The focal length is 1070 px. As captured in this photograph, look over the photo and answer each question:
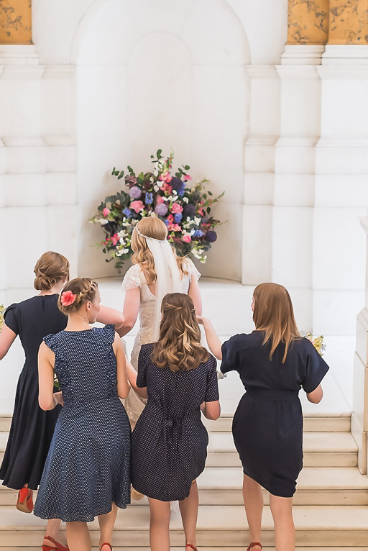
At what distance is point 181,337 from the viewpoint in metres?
4.94

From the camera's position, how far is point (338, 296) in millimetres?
8866

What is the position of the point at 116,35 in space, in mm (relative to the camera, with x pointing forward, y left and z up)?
(9593, 614, 2167)

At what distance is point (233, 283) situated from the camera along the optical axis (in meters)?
9.50

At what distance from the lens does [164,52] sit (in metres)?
9.73

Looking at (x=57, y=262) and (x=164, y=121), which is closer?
(x=57, y=262)

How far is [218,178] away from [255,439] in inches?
183

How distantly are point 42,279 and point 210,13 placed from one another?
15.0 feet

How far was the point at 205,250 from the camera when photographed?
385 inches

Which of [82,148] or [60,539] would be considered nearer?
[60,539]

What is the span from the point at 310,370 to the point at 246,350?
1.05ft

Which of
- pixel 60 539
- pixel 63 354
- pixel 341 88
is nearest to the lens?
pixel 63 354

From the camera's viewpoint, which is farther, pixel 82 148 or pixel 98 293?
pixel 82 148

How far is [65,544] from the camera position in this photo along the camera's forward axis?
19.0 ft

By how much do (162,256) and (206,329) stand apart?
1.84 feet

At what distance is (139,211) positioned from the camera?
9.31 metres

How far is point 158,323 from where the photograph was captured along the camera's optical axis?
580 centimetres

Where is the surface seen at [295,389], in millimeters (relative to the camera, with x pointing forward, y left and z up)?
(5218, -535, -548)

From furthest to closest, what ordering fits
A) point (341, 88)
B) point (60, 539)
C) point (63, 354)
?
point (341, 88) → point (60, 539) → point (63, 354)

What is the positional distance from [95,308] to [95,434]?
0.59 m

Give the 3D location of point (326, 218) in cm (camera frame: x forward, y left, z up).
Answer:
(879, -117, 47)

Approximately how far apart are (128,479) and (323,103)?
4.45m

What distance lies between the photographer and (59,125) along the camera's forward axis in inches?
354
